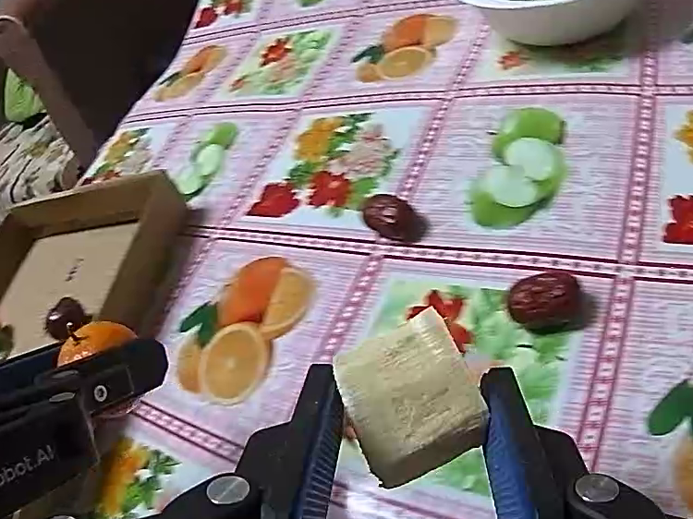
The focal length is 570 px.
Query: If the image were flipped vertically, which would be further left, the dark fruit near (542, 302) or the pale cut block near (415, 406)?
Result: the pale cut block
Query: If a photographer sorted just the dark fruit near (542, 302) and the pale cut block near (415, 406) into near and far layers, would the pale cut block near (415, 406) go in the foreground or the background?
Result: the foreground
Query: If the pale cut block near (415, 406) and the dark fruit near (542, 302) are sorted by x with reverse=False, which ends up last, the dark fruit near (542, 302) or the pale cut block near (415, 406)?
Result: the dark fruit
